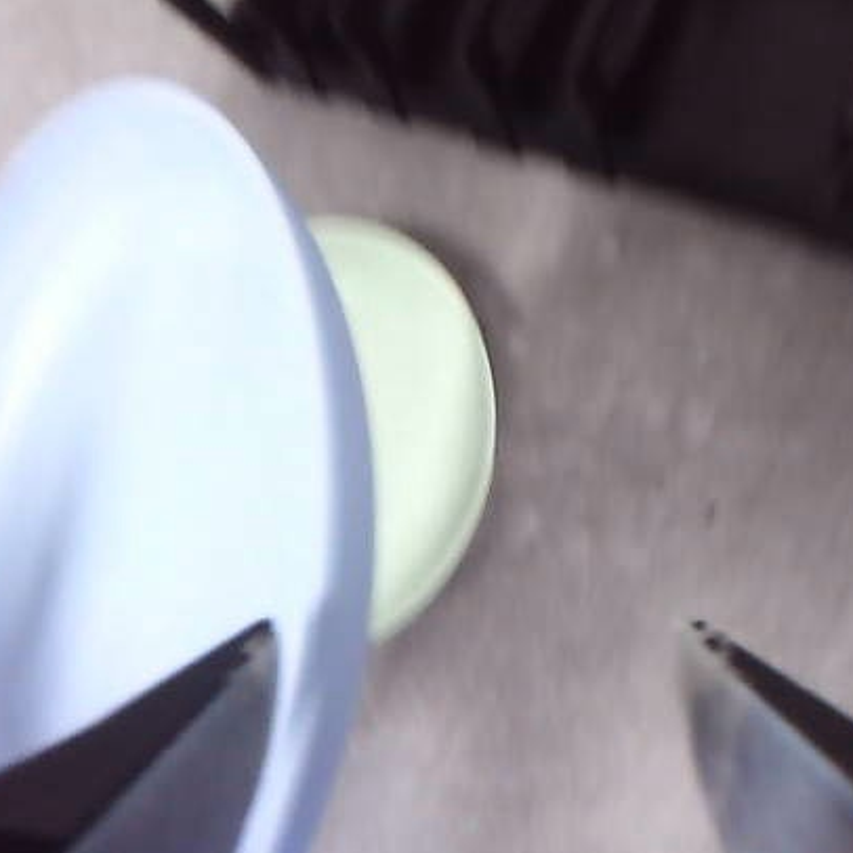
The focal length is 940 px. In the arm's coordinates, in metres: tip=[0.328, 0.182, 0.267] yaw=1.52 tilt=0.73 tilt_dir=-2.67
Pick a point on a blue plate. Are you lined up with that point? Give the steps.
Blue plate: at (101, 421)
Spot straight below the gripper: (759, 682)
Gap right in the image ≈ -0.139 m
Gap up in the image ≈ 0.063 m
Image right, in the arm's axes = (cos(yaw), sin(yaw)) = (cos(1.52), sin(1.52)) = (0.051, 0.999)
Image up, in the arm's axes = (-sin(yaw), cos(yaw)) = (-0.999, 0.051)
Move = gap right · image right + gap up · image up = -0.139 · (0.051, 0.999) + 0.063 · (-0.999, 0.051) = (-0.070, -0.136) m
Goal = tip + move = (0.328, 0.182) + (-0.070, -0.136) = (0.258, 0.046) m
Distance to move = √((-0.070)² + (-0.136)²) = 0.153 m
Lined up (within 0.02 m)? 0.153 ≥ 0.02, so no
